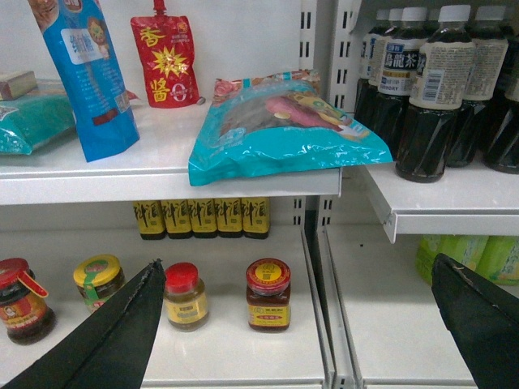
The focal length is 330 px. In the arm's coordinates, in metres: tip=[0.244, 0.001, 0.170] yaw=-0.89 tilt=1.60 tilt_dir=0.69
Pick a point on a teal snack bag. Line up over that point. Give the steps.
Teal snack bag: pixel (73, 26)
Spot straight below the gripper: below the picture
Gap right in the picture ≈ -0.209 m
Gap up in the picture ≈ 0.307 m
Picture right, in the arm's axes = (cos(yaw), sin(yaw)) = (cos(-0.89), sin(-0.89)) = (0.629, -0.777)
Picture up, in the arm's axes = (-sin(yaw), cos(yaw)) = (0.777, 0.629)
Move = gap right * picture right + gap up * picture up = -0.209 * (0.629, -0.777) + 0.307 * (0.777, 0.629) = (0.107, 0.355) m
New position = tip + move = (0.244, 0.001) + (0.107, 0.355) = (0.351, 0.356) m
Distance to move = sqrt(0.107^2 + 0.355^2) = 0.371 m
Lined up before the move (within 0.02 m)? 0.371 >= 0.02, so no
